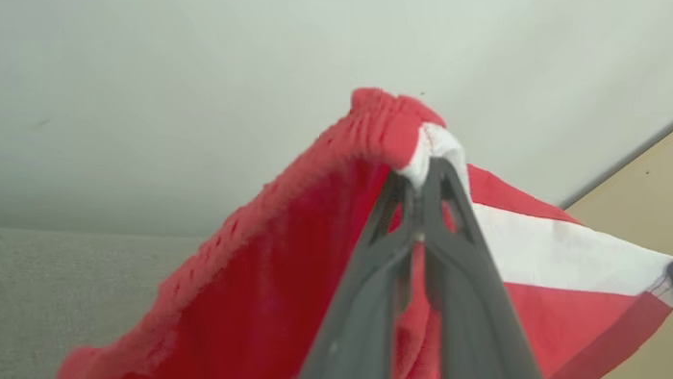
Check: point (430,73) nearer than 0.2 metres to camera?

no

Check: point (284,113) nearer than 0.4 metres to camera?

no

Check: point (269,8) nearer than 0.6 metres to camera?

yes

